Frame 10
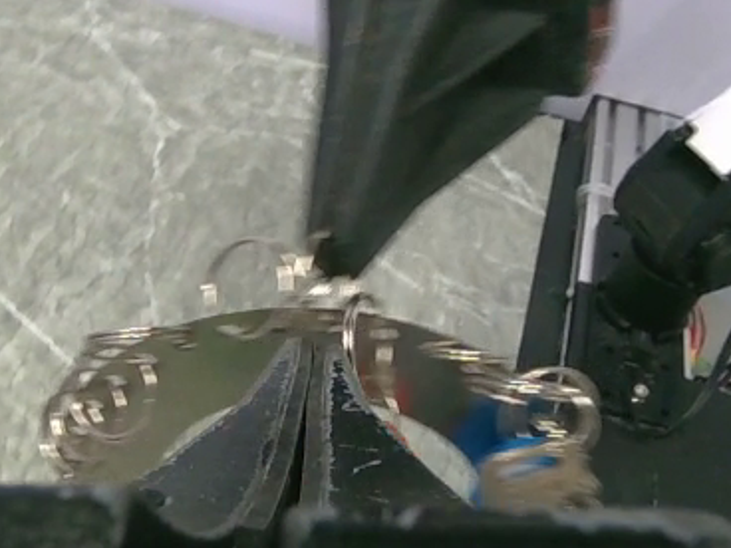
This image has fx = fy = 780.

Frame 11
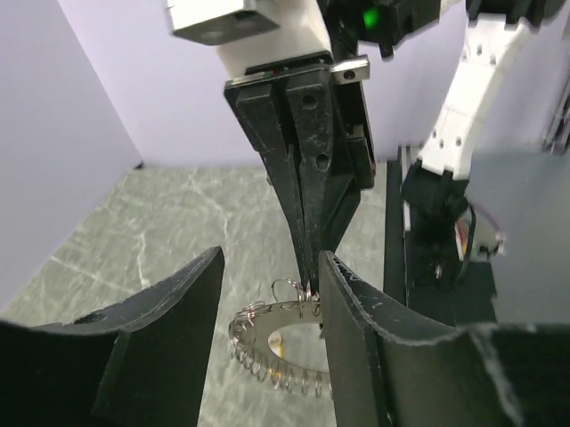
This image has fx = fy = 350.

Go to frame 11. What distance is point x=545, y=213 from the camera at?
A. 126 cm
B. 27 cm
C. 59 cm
C. 59 cm
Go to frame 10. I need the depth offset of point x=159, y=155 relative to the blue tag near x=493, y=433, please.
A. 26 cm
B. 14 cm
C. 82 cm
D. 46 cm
D. 46 cm
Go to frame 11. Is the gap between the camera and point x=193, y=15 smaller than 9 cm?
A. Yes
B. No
B. No
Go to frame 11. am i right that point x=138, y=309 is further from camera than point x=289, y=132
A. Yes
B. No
B. No
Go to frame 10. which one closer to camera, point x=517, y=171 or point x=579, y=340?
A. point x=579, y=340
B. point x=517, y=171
A. point x=579, y=340
